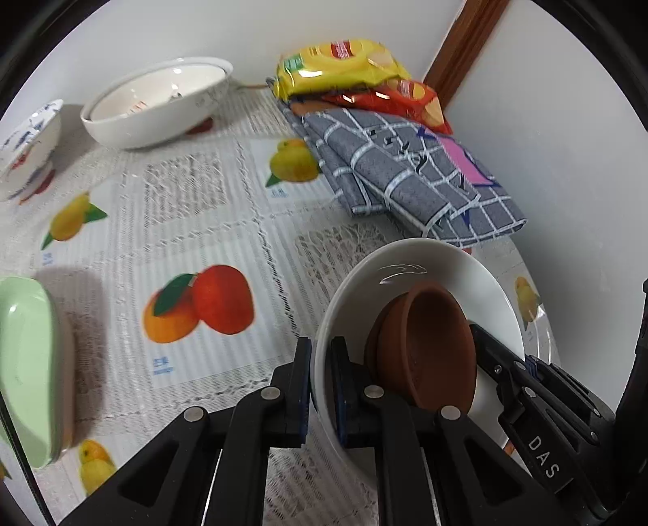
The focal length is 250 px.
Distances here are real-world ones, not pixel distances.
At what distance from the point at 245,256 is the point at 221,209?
0.052 meters

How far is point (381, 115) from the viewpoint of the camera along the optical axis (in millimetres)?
250

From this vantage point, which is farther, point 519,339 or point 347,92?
point 347,92

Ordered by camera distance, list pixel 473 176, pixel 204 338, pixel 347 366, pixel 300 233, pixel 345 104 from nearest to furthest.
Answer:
1. pixel 347 366
2. pixel 204 338
3. pixel 300 233
4. pixel 473 176
5. pixel 345 104

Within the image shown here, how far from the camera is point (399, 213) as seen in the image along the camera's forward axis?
18.1 centimetres

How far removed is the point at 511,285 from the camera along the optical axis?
25.5 cm

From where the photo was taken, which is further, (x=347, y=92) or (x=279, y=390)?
(x=347, y=92)

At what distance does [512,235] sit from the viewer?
0.392 metres

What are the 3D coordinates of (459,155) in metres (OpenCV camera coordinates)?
(0.192, -0.174, 0.272)

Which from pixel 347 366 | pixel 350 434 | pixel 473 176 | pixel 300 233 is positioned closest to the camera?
pixel 350 434

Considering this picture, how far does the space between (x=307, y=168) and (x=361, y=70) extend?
176mm

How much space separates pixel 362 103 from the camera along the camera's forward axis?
29.4cm

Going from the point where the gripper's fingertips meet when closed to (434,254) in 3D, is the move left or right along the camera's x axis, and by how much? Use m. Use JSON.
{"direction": "right", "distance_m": 0.062}

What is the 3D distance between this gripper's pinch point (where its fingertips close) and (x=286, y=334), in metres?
0.043

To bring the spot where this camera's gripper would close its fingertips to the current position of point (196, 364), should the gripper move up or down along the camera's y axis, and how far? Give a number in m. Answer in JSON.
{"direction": "down", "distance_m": 0.020}

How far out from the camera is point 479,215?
0.252 metres

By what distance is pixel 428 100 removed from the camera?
0.914 feet

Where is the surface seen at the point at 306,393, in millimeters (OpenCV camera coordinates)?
(-5, 39, 80)

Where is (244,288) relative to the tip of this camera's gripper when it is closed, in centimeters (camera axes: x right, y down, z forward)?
(-5.4, -3.0, 4.2)

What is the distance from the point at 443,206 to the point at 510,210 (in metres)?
0.186

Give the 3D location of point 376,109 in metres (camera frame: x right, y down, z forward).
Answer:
(0.083, -0.253, 0.296)

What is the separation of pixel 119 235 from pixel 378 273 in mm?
207

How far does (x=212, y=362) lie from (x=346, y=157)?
0.194 m

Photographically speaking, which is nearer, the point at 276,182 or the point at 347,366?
the point at 347,366

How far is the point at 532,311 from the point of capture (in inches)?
9.80

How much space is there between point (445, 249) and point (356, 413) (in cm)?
9.5

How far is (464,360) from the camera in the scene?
11.6 centimetres
